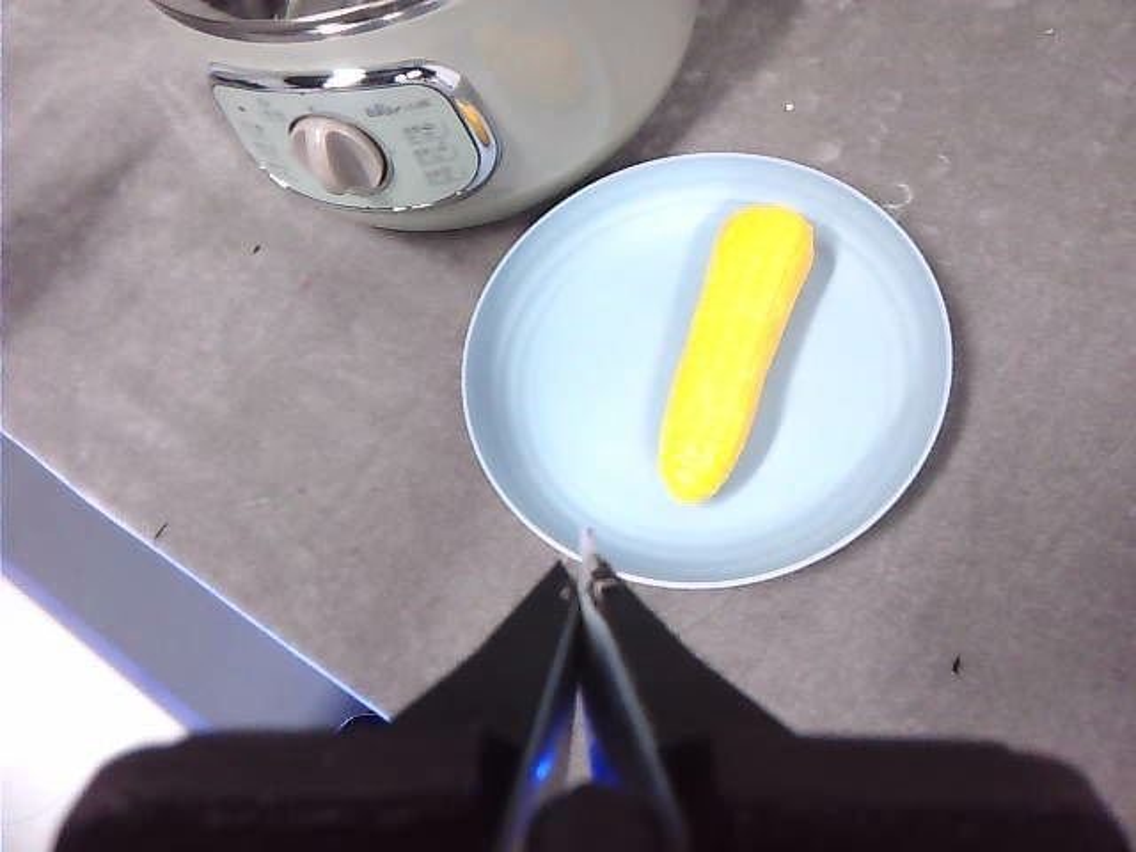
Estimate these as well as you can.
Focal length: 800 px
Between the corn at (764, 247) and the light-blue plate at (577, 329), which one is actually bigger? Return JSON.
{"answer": "light-blue plate"}

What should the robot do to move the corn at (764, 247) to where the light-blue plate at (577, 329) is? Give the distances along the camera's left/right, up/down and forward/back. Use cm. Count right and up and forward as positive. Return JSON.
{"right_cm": -7.7, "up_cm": -2.9, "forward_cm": 3.8}

